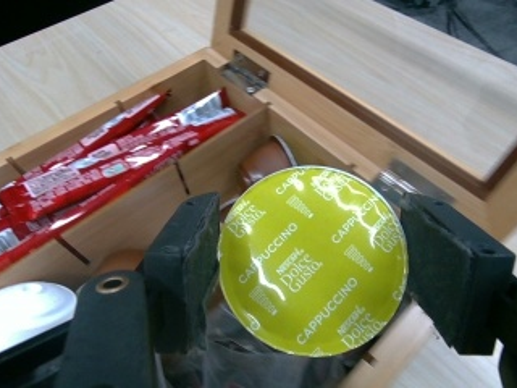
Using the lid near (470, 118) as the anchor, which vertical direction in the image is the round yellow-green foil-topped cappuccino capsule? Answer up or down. down
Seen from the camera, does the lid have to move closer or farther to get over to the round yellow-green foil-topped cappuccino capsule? closer
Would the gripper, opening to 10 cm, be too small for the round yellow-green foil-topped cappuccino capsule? nope
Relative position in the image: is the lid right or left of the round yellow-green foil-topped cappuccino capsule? right
